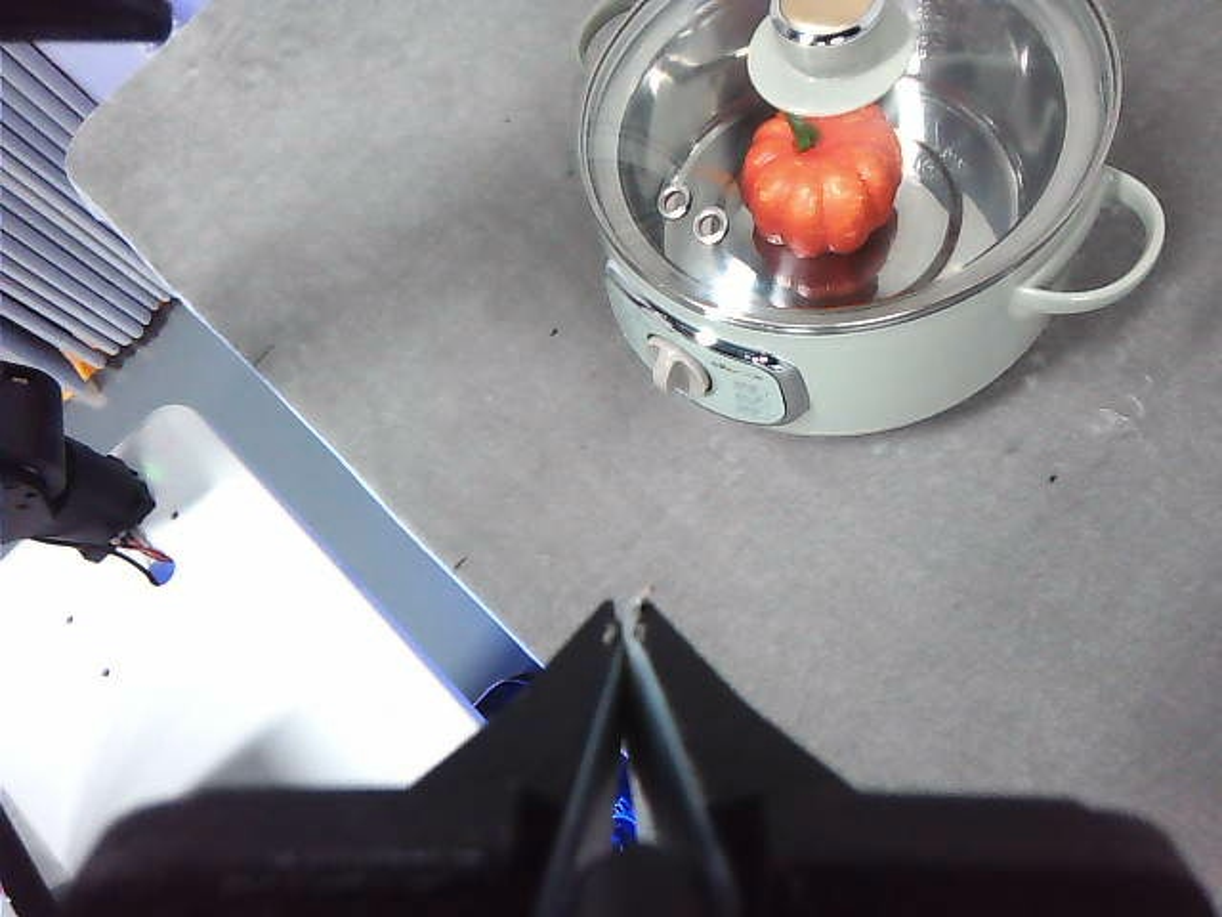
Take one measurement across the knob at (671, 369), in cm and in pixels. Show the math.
Physical size ≈ 3.4 cm
Endpoints: (649, 354), (704, 392)
Apparent size = sqrt((704 - 649)^2 + (392 - 354)^2) = 67 px
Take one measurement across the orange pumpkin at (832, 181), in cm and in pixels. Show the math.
Physical size ≈ 7.8 cm
Endpoints: (741, 189), (899, 176)
Apparent size = sqrt((899 - 741)^2 + (189 - 176)^2) = 159 px
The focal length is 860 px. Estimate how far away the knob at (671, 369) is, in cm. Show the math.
Depth = focal length * physical size / apparent size = 860 * 3.4 / 67 = 43.6 cm
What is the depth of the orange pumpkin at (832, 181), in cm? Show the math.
Depth = focal length * physical size / apparent size = 860 * 7.8 / 159 = 42.2 cm
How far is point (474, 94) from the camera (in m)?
0.642
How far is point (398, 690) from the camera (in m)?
0.494
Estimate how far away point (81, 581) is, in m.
0.568
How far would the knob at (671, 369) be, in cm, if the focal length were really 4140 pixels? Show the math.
Depth = focal length * physical size / apparent size = 4140 * 3.4 / 67 = 210.1 cm
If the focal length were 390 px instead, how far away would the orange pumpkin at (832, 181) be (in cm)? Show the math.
Depth = focal length * physical size / apparent size = 390 * 7.8 / 159 = 19.1 cm
